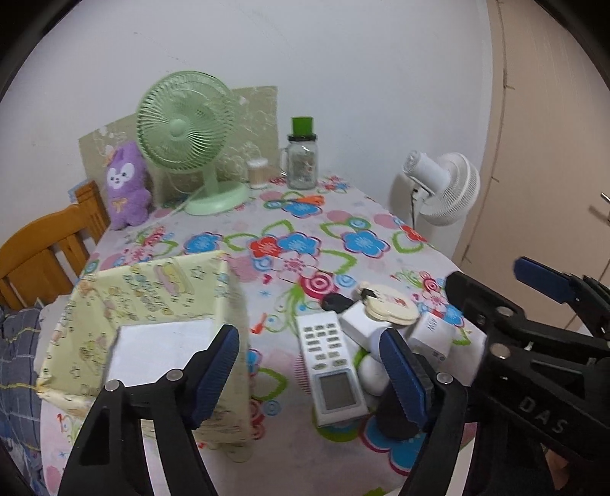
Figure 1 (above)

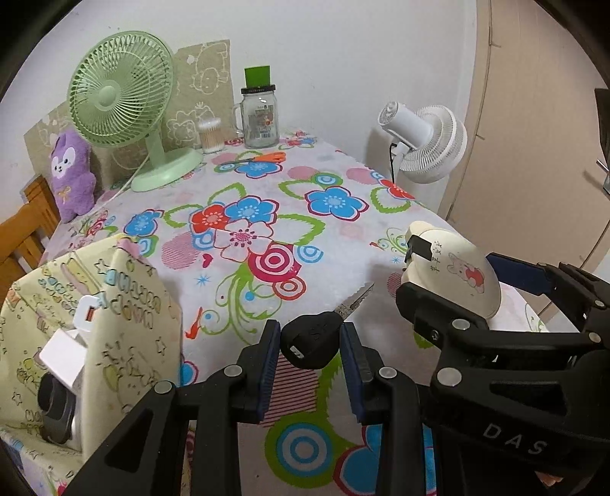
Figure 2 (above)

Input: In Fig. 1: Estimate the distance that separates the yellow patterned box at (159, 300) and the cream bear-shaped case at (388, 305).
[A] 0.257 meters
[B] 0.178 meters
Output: A
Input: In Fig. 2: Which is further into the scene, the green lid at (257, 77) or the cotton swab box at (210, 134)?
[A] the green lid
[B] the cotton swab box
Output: B
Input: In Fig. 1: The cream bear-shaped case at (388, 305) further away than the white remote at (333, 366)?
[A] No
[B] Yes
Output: B
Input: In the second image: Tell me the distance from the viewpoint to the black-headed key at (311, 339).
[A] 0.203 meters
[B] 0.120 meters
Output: B
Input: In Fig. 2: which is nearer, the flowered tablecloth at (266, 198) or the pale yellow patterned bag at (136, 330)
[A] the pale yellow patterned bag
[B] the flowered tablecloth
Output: A
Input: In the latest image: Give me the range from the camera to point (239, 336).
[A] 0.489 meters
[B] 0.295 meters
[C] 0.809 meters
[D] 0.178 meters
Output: D
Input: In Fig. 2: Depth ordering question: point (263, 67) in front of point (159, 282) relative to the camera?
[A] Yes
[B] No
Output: B
